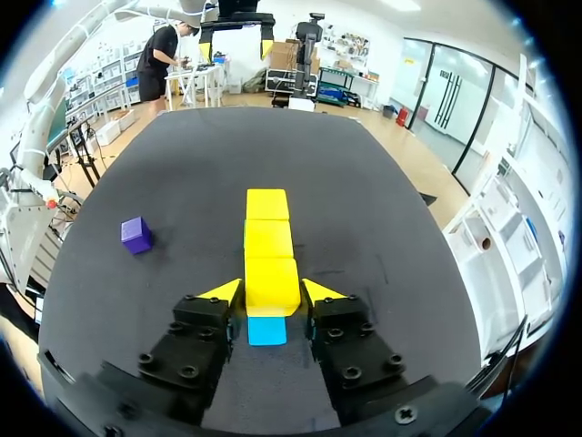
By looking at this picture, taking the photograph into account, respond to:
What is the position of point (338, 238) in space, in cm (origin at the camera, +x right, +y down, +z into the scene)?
(7.5, 3.3, 23.4)

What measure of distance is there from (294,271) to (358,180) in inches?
10.51

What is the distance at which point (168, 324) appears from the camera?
0.467 feet

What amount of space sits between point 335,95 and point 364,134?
3403mm

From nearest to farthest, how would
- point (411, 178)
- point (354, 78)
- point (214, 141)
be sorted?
point (214, 141) < point (411, 178) < point (354, 78)

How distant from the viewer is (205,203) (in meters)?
0.25

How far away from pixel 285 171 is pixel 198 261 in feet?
0.65

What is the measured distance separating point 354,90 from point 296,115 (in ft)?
12.13

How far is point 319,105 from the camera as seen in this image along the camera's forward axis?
307.5 centimetres

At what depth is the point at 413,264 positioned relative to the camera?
0.696ft

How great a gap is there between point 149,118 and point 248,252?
3520mm

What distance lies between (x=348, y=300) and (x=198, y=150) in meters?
0.36

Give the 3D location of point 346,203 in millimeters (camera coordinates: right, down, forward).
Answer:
(101, -14, 278)

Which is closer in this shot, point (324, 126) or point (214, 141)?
point (214, 141)

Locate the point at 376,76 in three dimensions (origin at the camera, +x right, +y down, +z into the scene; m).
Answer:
(1.933, -2.727, 2.760)

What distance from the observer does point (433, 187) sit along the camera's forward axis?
177.8 cm

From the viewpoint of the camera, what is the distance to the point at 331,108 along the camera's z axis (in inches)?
119.25

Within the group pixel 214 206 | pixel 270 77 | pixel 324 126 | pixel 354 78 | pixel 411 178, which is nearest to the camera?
pixel 214 206

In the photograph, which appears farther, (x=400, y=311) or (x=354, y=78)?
(x=354, y=78)

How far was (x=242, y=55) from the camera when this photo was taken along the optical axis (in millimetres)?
2670

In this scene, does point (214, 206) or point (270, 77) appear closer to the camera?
point (214, 206)

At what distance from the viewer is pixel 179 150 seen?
339 mm

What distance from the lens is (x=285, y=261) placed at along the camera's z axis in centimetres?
11.3
